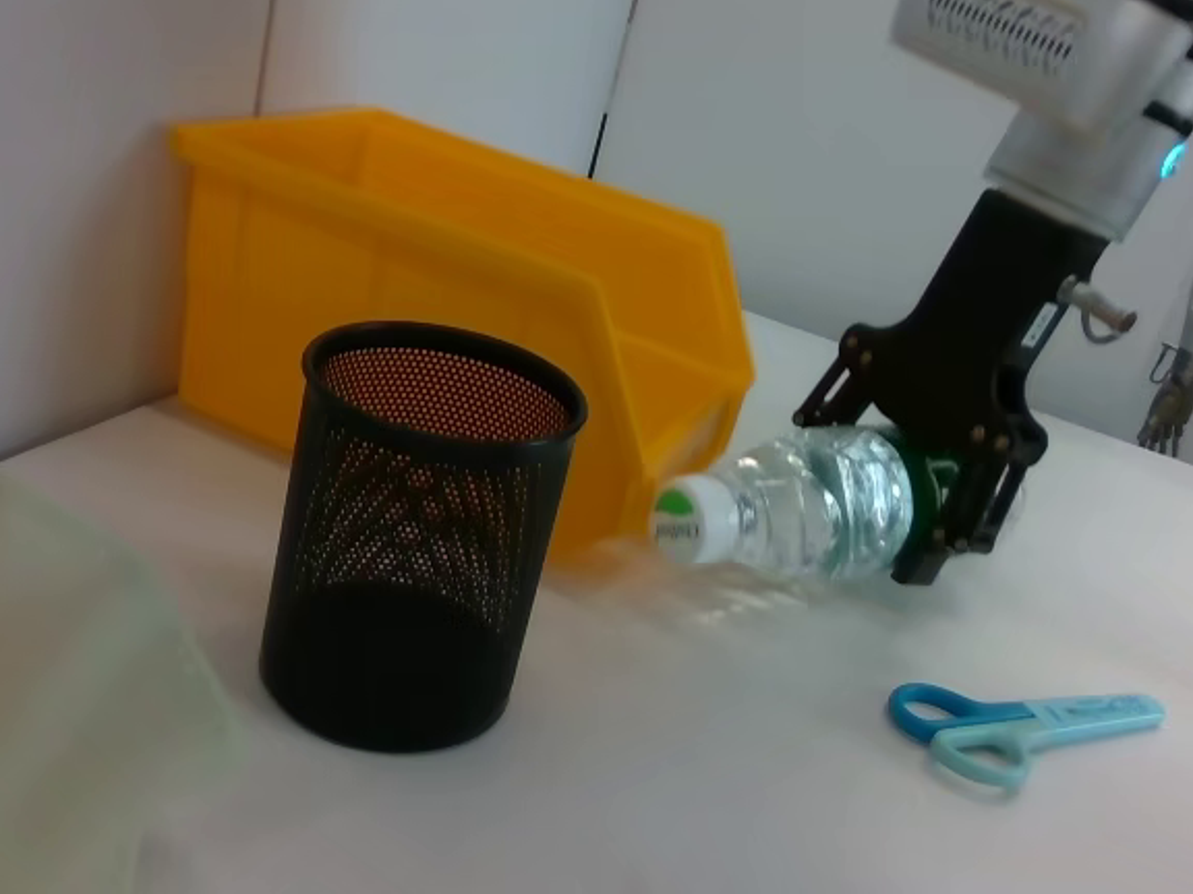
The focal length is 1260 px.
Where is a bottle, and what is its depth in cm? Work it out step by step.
Position in the image: (812, 505)
Opposite edges: (781, 437), (781, 578)
Size in pixels = 578 − 437 = 141 px
Physical size ≈ 5.4 cm
Depth = focal length × physical size ÷ size in pixels = 1260 × 5.4 ÷ 141 = 48.3 cm
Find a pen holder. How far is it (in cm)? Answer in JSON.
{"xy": [435, 439], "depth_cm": 32.3}
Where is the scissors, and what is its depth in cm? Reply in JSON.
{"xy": [1015, 729], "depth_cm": 43.9}
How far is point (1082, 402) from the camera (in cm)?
84.8
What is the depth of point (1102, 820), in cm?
41.8
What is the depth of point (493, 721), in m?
0.387
